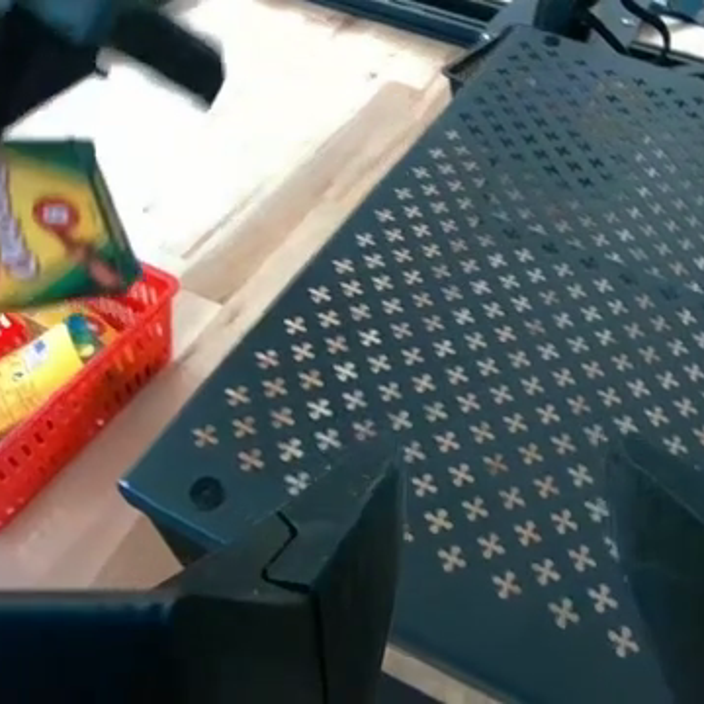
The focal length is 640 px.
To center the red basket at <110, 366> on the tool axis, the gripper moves 180 mm to the left and 58 mm down.
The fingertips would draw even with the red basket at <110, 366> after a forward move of 202 mm.
